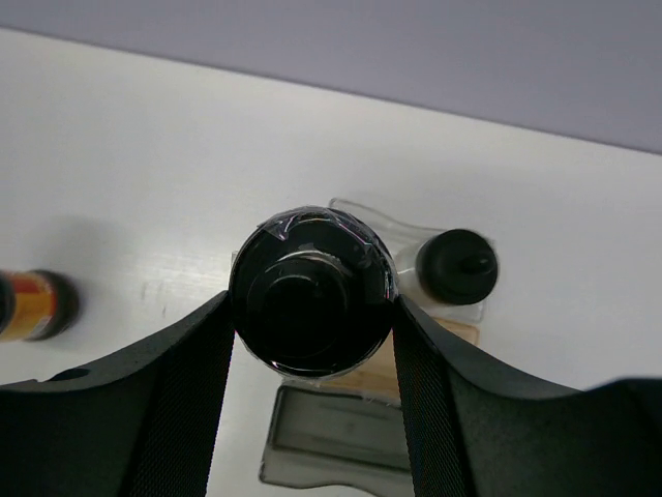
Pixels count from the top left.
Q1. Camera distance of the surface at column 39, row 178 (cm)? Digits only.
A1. 40.6

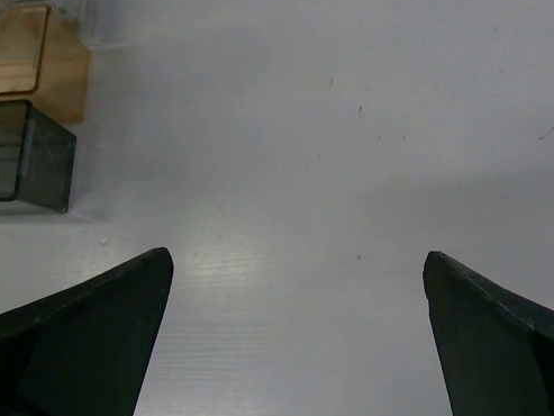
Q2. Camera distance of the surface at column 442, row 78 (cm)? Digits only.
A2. 35.9

